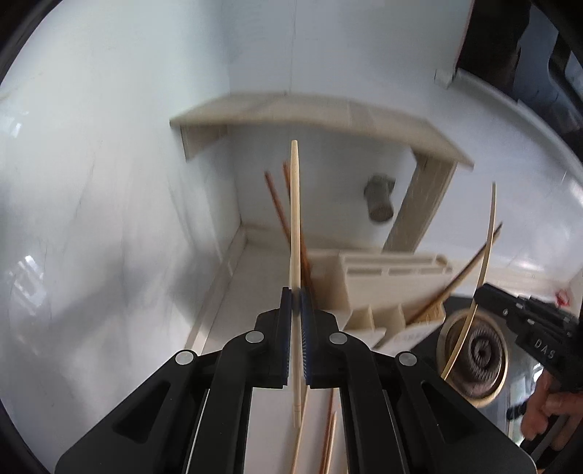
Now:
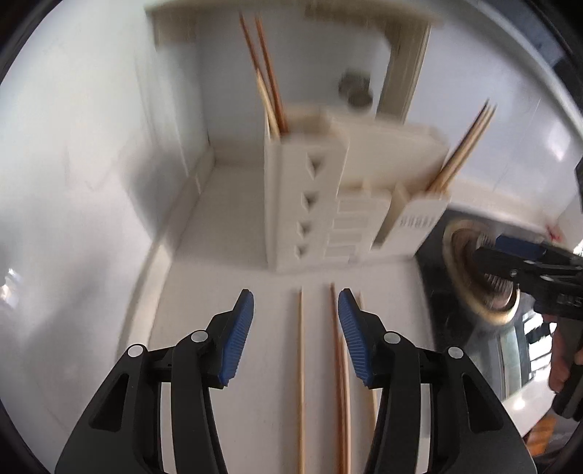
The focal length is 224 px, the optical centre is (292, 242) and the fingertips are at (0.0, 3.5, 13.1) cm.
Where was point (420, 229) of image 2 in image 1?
[413, 339]
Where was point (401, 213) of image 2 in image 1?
[395, 335]
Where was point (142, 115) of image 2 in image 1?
[180, 231]
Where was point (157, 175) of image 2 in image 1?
[196, 275]
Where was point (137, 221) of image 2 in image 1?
[180, 315]
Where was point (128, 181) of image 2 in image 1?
[173, 287]
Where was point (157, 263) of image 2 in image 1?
[195, 344]
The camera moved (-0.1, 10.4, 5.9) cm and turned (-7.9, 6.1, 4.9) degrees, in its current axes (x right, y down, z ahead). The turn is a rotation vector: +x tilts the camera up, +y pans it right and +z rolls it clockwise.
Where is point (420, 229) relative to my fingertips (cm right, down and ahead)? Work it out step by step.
Match in image 1: (413, 339)
Lens distortion: too large to triangulate
Depth by eye ~ 23.9 cm
Right of the camera ~ 15.5 cm
Down from the camera ~ -1.6 cm
From the fingertips = (right, down, depth) - fingertips = (15.5, -1.6, 23.9) - (0.0, 3.5, 13.1) = (15.5, -5.1, 10.8) cm
Would closing now pinch that exact spot? no
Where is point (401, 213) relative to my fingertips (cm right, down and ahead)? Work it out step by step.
Match in image 1: (395, 335)
Lens distortion: too large to triangulate
Depth by eye ~ 21.4 cm
Right of the camera ~ 11.5 cm
Down from the camera ~ -3.0 cm
From the fingertips = (right, down, depth) - fingertips = (11.5, -3.0, 21.4) - (0.0, 3.5, 13.1) = (11.5, -6.5, 8.3) cm
Would closing now pinch that exact spot? no
